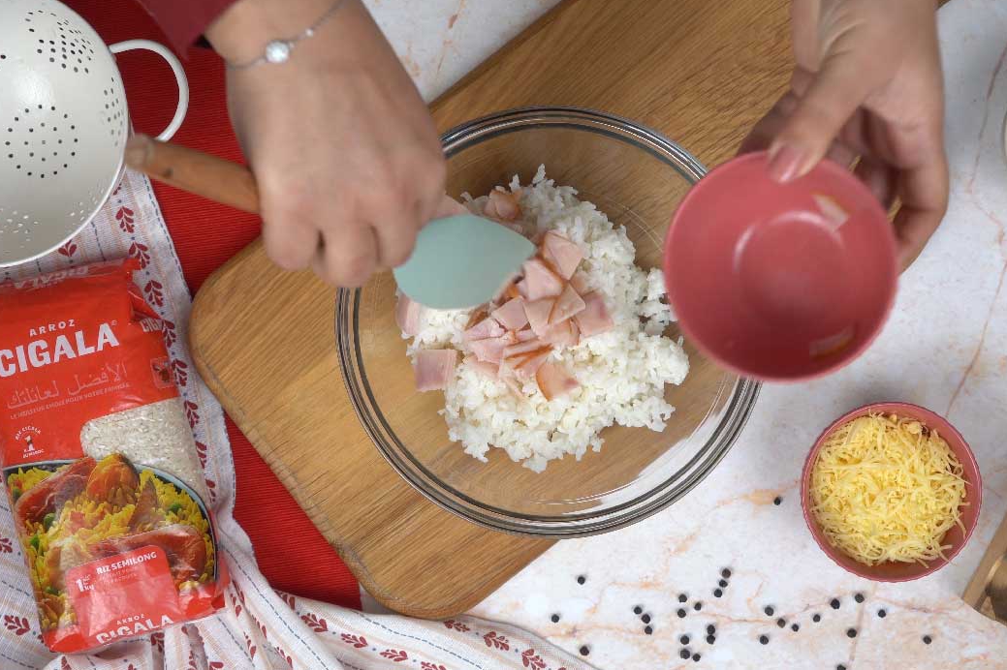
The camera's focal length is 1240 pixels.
Input: does the camera sit more than 150 cm from the pink ceramic bowl @ column 781, row 270
Write 1 for yes and 0 for no.
Output: 0
Input: is the shredded cheese @ column 887, row 490 more distant from the lens than the silver bracelet @ column 289, row 45
Write 1 for yes and 0 for no.
Output: 1
Input: Measure how far the teal silicone spatula @ column 421, row 279 and the glass mixing bowl @ column 625, row 455 are from each other. [cm]
Output: 18.1 cm
Input: What's the distance from my viewpoint to the rice package @ column 96, row 455 in cm?
Output: 73.6 cm
